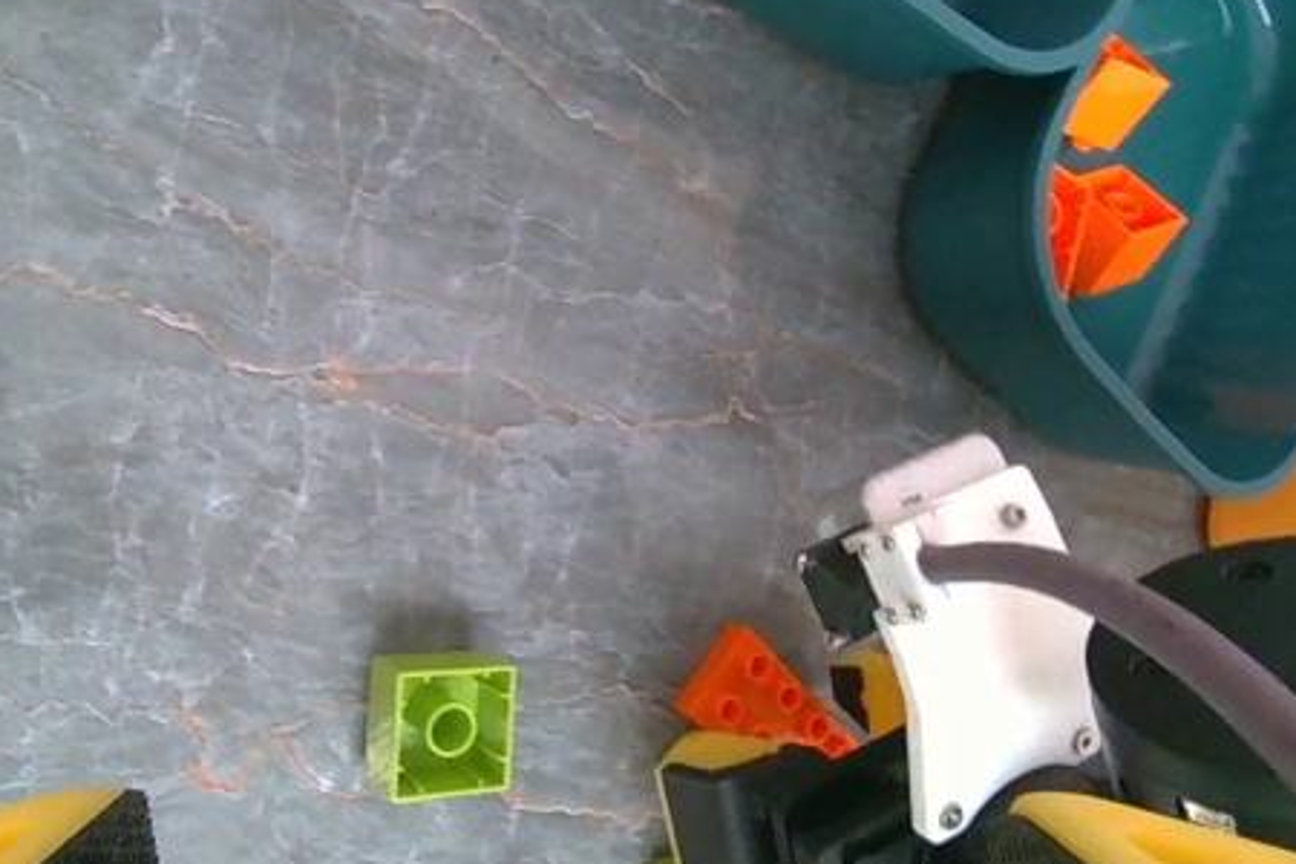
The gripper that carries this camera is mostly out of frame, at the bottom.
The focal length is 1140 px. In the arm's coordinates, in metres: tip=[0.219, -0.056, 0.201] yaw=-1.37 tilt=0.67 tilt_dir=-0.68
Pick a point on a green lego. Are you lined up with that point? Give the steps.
Green lego: at (442, 727)
Where the gripper would land if it went straight down: (138, 554)
Offset right in the image ≈ 0.069 m
Offset up in the image ≈ -0.048 m
Image right, in the arm's axes = (cos(yaw), sin(yaw)) = (cos(-1.37), sin(-1.37)) = (0.199, -0.980)
Image up, in the arm's axes = (-sin(yaw), cos(yaw)) = (0.980, 0.199)
Move = offset right * image right + offset up * image up = 0.069 * (0.199, -0.980) + (-0.048) * (0.980, 0.199) = (-0.033, -0.077) m
Target = tip + move = (0.219, -0.056) + (-0.033, -0.077) = (0.186, -0.133) m
Distance to move = sqrt((-0.033)^2 + (-0.077)^2) = 0.084 m
Lined up (within 0.02 m)? 0.084 >= 0.02, so no
